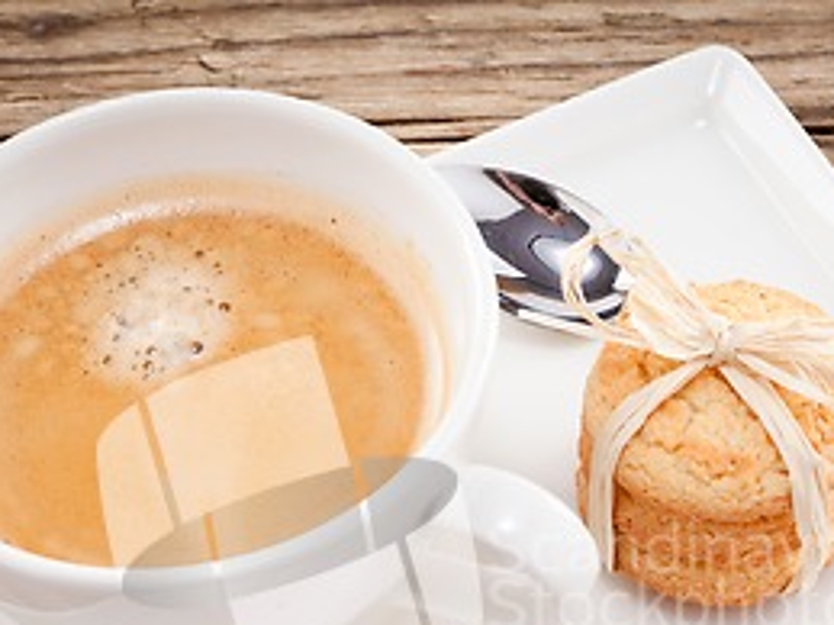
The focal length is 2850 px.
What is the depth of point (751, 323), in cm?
43.9
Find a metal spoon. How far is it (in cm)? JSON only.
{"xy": [561, 217], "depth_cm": 49.0}
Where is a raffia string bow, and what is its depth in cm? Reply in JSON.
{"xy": [739, 365], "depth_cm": 43.8}
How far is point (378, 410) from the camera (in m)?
0.449
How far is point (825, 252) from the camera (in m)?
0.491
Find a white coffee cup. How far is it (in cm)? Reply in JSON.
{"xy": [91, 175], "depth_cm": 46.5}
